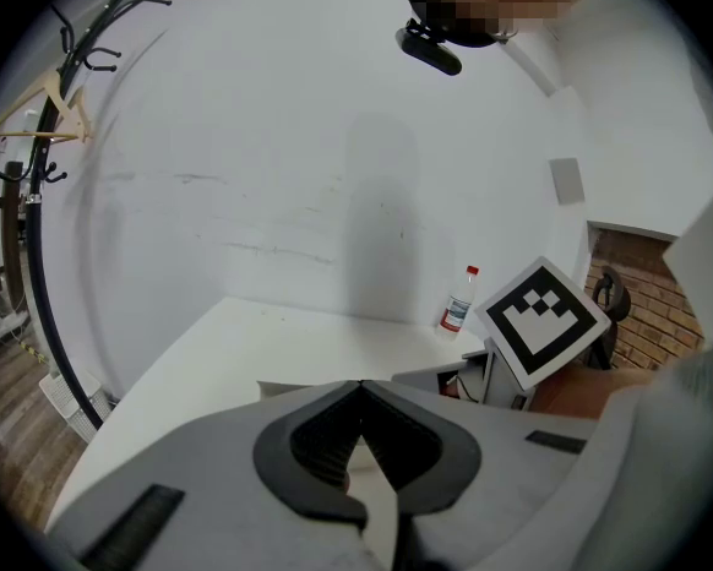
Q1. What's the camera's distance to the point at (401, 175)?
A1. 0.456 m.

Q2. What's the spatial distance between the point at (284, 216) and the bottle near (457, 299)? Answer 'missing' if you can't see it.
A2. 0.516 m.

